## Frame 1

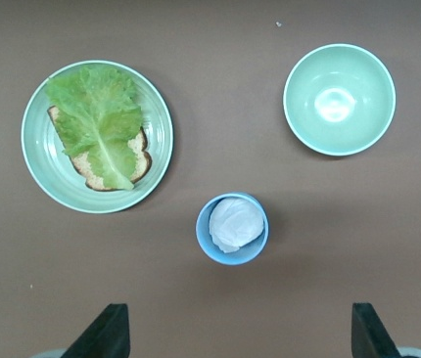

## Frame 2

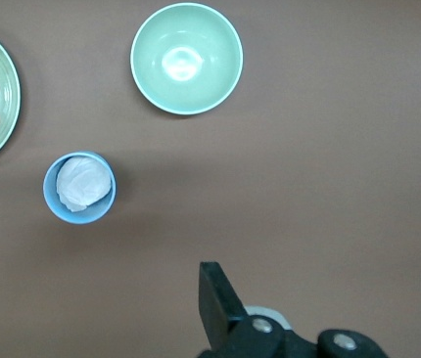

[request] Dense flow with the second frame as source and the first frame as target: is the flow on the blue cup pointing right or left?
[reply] right
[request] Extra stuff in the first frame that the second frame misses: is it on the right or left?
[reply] left
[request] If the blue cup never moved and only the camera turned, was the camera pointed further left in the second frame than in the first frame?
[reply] no
